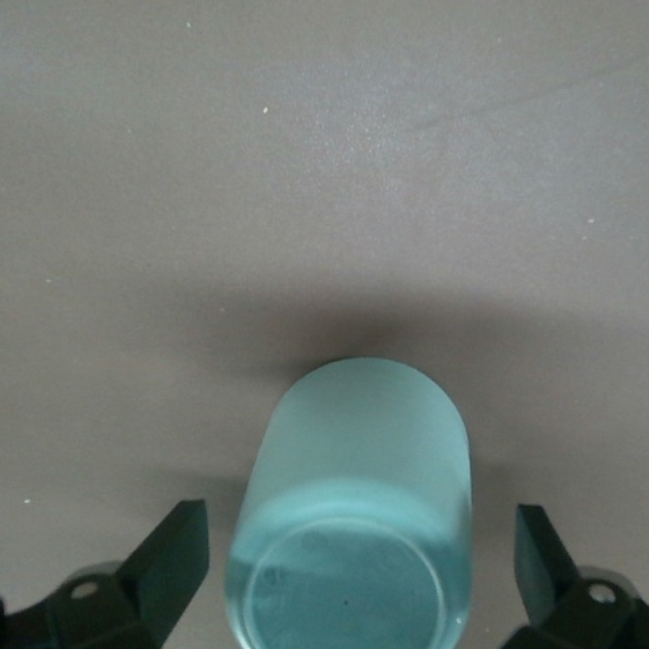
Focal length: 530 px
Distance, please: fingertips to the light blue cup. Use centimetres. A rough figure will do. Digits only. 6
